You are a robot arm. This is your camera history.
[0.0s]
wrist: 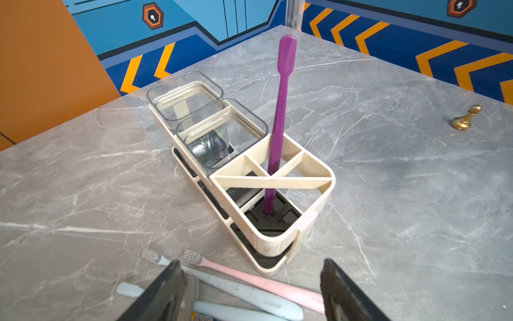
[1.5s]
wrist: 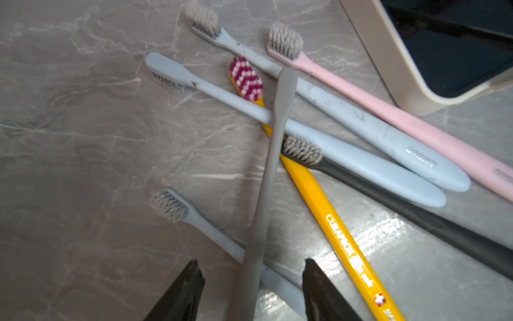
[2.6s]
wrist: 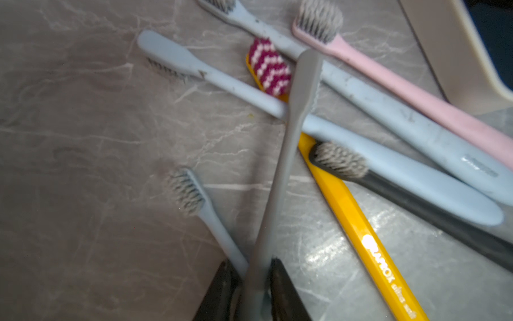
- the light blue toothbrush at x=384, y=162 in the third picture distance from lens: 8.9 centimeters
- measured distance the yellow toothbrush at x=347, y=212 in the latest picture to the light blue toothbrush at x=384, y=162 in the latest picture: 2.7 centimeters
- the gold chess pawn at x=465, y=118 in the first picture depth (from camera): 33.0 centimeters
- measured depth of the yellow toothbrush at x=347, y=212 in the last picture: 9.1 centimeters
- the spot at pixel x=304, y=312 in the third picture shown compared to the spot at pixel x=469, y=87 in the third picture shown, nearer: the spot at pixel x=304, y=312 in the third picture shown
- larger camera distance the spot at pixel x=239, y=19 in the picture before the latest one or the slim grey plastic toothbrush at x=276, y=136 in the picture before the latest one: the spot at pixel x=239, y=19 in the picture before the latest one
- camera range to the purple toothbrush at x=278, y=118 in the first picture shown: 16.8 centimeters
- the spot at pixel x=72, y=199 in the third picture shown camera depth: 9.5 centimeters
